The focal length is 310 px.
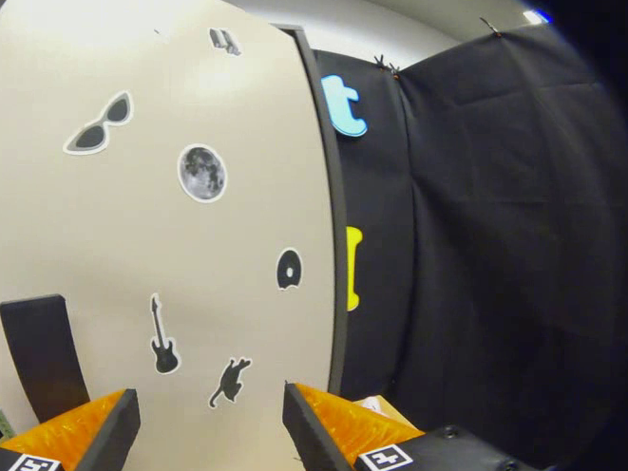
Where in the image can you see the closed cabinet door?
[142,229]

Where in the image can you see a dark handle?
[43, 357]

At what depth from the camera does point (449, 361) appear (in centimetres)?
103.2

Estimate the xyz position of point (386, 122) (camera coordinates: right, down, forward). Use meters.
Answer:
(0.315, -0.496, 1.141)

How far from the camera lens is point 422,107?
1094mm

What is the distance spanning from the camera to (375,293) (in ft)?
3.792

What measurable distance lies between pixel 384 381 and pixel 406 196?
0.876m

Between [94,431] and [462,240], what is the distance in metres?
1.128

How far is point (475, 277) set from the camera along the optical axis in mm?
968

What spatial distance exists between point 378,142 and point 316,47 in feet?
1.654

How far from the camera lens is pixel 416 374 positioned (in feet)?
3.786

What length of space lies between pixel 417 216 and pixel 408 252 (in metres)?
0.157

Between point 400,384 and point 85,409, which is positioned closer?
point 85,409

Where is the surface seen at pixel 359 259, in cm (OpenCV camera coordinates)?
(16.8, 9.5, 112.0)

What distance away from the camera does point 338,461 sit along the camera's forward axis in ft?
0.240

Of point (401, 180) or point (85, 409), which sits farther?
point (401, 180)

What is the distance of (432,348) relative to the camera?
1.112 m

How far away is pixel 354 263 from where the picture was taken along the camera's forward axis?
1.114m

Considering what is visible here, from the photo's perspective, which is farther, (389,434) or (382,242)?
(382,242)
